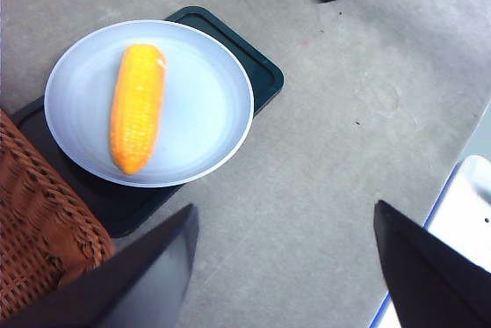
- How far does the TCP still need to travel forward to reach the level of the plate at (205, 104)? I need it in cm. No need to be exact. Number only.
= 33
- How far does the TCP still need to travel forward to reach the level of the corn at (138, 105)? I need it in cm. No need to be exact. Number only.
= 26
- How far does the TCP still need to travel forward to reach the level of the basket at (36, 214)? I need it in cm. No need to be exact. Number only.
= 17
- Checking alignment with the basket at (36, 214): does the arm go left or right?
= left
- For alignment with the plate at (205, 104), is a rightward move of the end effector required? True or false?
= false
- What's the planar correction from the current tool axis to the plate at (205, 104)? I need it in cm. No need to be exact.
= left 9, then down 7
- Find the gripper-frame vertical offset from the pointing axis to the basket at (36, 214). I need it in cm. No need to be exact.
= down 12
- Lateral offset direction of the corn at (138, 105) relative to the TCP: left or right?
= left
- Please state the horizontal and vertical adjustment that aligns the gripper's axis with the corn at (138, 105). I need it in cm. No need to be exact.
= left 15, then down 5
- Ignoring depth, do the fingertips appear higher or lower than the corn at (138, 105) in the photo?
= lower
